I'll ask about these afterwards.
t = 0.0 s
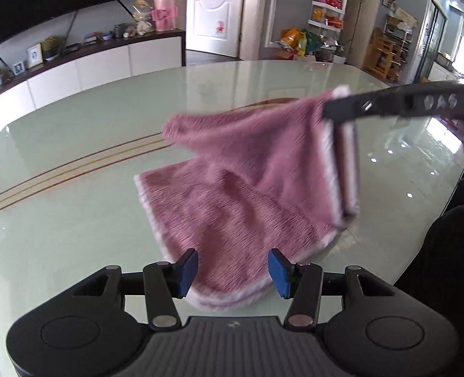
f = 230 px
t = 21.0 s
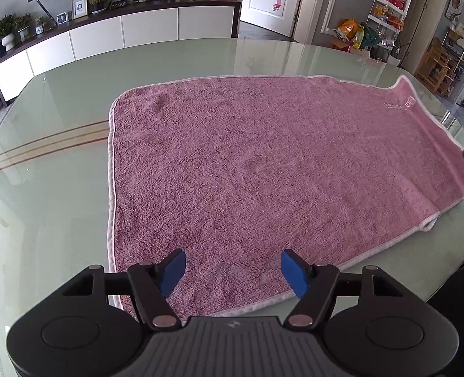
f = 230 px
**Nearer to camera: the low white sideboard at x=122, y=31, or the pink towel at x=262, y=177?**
Closer: the pink towel

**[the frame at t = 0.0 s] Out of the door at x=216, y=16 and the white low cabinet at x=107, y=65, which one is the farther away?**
The door is the farther one.

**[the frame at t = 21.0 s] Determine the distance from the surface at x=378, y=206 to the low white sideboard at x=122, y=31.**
Somewhere around 1.7 m.

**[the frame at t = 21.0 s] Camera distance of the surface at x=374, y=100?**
The surface at x=374, y=100 sits about 0.4 m away.

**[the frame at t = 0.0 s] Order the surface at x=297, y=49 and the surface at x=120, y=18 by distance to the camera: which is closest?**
The surface at x=120, y=18 is in front.

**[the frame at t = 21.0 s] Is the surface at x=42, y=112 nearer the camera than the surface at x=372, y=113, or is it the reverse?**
Going with the surface at x=42, y=112.

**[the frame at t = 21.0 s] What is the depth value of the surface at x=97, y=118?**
About 0.3 m from the camera.

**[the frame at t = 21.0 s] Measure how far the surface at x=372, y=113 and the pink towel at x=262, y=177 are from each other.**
Looks like 0.3 m.

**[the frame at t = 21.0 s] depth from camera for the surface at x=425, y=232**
The camera is 0.2 m from the surface at x=425, y=232.

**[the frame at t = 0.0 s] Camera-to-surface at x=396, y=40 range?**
Approximately 2.3 m.

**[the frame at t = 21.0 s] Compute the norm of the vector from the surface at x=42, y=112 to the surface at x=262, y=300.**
My estimate is 0.5 m.

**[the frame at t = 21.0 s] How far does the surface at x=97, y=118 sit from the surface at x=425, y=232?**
Best guess: 0.5 m.

